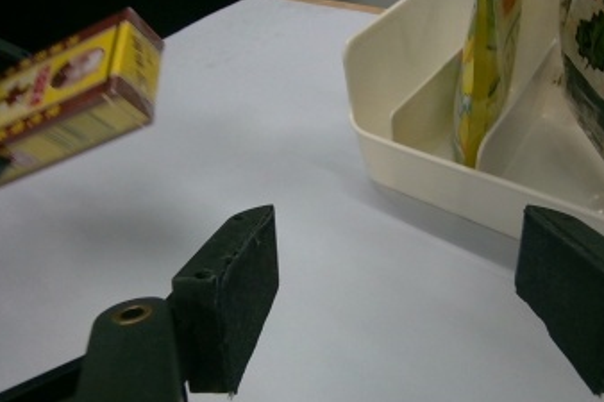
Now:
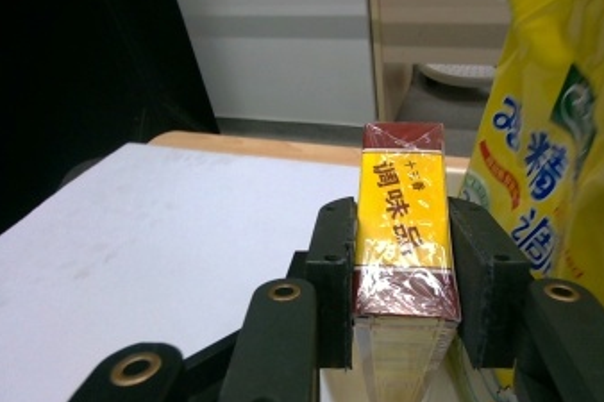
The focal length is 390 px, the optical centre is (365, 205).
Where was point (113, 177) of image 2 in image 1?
[240, 14]
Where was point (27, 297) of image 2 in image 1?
[175, 73]
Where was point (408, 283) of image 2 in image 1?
out of view
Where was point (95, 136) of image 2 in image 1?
hidden
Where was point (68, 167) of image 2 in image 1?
hidden
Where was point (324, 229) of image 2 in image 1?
on the gripper
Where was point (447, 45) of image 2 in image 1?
out of view
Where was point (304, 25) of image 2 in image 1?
out of view
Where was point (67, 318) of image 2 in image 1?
[196, 86]
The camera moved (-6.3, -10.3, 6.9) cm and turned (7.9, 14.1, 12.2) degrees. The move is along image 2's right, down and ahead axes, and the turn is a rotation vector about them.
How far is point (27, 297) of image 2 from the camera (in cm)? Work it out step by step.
Same point in image 1: (175, 73)
Lens distortion: small
Corrected for the turn = (175, 73) rotated by (-7.9, -14.1, -12.2) degrees = (24, 172)
Parallax in y = 172 - 297 = -125 px
Pixels from centre = 172 - 205 = -33 px
Depth = (focal length * move down - pixels from centre * move ahead) / parallax = (390 * (-10.3) - (-33) * 6.9) / (-125) = (-4017 - (-227.7)) / (-125) = -3789.3 / (-125) = 30.3 cm
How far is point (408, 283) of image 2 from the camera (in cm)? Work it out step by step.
Same point in image 1: out of view, so can't triangulate
Estimated depth: about 8.6 cm
